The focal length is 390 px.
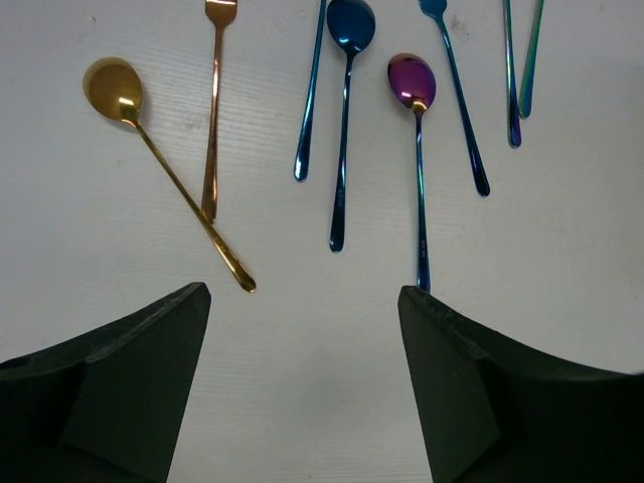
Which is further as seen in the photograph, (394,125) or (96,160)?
(394,125)

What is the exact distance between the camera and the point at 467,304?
0.35 m

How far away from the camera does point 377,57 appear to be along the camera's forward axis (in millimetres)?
320

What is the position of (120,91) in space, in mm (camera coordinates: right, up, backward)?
(-143, 113, -282)

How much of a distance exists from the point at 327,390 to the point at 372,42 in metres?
0.29

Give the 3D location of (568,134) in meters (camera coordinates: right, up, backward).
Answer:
(0.225, 0.102, -0.350)

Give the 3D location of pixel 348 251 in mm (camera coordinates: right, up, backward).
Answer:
(26, -3, -326)

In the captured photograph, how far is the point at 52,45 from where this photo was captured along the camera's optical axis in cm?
28.2

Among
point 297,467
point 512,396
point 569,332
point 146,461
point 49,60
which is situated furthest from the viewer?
point 569,332

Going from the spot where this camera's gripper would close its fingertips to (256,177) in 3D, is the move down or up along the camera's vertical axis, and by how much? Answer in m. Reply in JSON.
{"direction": "up", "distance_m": 0.072}

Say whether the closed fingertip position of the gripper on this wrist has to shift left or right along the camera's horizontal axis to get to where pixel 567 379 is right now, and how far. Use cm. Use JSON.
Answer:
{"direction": "right", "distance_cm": 4.0}

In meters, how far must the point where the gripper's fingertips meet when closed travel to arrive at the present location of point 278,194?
0.18

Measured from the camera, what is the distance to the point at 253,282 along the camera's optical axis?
1.035 ft

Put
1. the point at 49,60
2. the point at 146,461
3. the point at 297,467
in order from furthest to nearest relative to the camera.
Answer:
1. the point at 297,467
2. the point at 49,60
3. the point at 146,461

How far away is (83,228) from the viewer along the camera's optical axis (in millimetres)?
293

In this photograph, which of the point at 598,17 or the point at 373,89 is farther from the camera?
the point at 598,17

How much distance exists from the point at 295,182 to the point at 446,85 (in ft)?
0.50

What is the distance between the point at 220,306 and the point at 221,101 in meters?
0.16

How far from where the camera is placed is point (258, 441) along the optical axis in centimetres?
32.4

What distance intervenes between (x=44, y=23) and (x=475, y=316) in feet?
1.34

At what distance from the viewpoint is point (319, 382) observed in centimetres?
32.9

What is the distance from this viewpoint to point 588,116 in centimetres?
35.2

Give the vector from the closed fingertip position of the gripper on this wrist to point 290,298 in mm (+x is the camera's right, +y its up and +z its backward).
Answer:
(-17, -24, -172)

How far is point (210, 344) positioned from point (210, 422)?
0.06 meters

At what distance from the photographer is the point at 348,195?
1.060 ft

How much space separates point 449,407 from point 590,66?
0.39 m

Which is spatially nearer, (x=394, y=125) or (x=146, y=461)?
(x=146, y=461)
